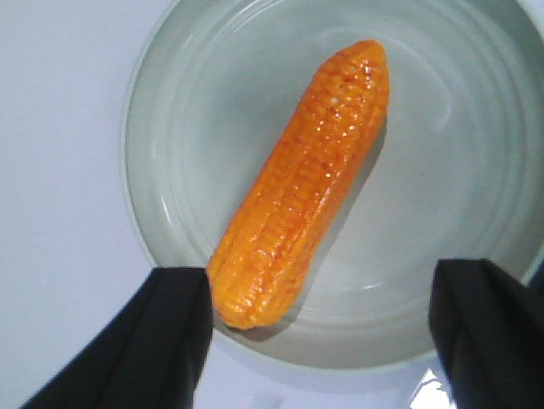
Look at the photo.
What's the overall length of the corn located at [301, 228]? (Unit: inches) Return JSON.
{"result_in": 5.2}

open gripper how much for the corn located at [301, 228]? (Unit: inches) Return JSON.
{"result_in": 1.4}

